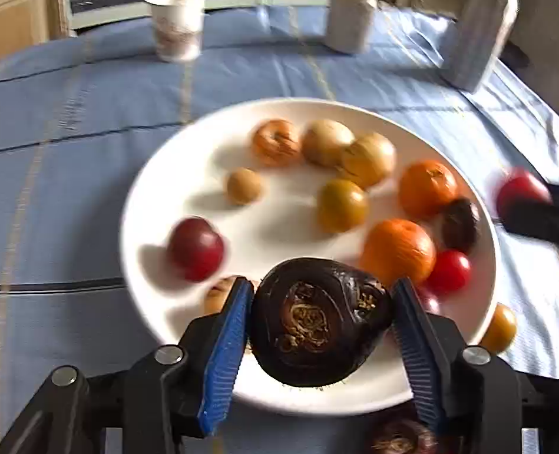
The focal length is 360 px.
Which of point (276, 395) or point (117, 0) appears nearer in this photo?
point (276, 395)

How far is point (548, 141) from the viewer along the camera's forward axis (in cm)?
36.2

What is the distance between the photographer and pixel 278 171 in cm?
29.0

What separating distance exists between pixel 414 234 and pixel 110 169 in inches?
9.91

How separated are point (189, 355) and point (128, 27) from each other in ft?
1.742

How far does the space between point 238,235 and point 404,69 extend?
34.2cm

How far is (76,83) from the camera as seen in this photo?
1.224ft

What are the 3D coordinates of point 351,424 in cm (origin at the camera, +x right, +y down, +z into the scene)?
(3.9, 11.7, 18.8)

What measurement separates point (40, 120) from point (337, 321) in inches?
15.42

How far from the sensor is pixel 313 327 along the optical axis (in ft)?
0.342

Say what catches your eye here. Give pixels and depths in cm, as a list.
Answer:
- dark purple fruit (316, 322): 10.5 cm
- blue checked tablecloth (32, 174): 28.4 cm
- white plate (151, 215): 23.4 cm

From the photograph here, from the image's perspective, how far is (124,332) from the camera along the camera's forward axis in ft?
0.698

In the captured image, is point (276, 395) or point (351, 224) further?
point (351, 224)

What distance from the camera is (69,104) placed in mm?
348

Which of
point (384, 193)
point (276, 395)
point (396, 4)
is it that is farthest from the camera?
point (396, 4)

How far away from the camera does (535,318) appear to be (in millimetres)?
227

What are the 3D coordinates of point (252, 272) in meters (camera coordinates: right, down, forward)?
(-0.017, 0.030, 0.235)

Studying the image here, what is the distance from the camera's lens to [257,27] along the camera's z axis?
46.8 cm
